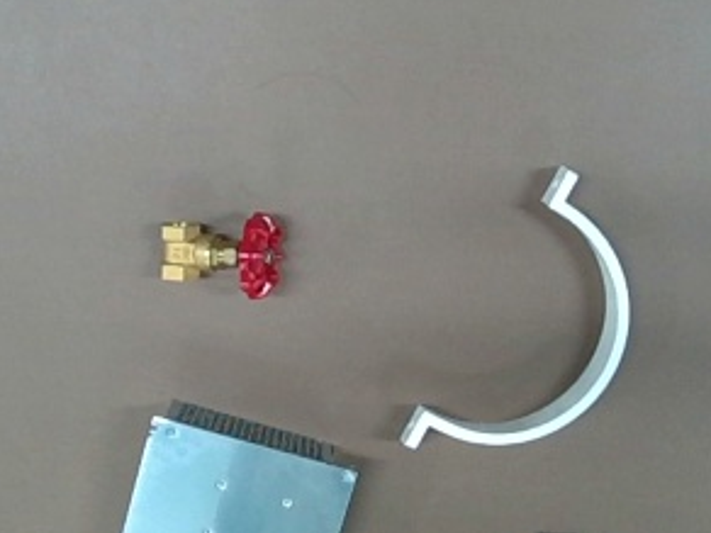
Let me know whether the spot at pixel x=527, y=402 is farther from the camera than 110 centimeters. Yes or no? no
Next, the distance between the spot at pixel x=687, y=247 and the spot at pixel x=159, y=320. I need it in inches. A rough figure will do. I get 13 inches.
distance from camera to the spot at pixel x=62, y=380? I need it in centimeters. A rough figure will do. Looks like 61 centimeters.
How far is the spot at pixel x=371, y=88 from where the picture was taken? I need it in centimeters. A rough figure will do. Around 58 centimeters.
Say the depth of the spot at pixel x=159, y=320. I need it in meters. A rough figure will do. Depth: 0.60 meters.
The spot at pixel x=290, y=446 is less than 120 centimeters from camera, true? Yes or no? yes
